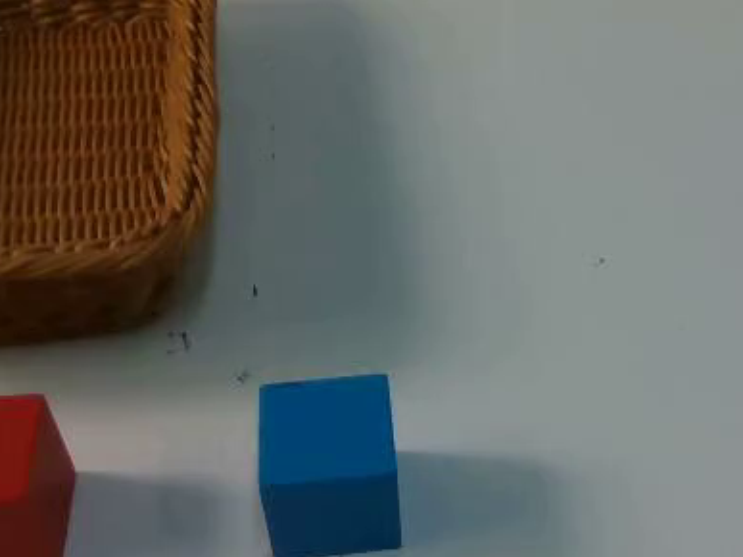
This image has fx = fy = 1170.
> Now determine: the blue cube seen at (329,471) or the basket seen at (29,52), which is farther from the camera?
The farther one is the basket.
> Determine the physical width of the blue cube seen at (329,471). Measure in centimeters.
The blue cube seen at (329,471): about 4.8 centimeters.
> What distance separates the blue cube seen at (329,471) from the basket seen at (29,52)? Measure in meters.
0.386 meters
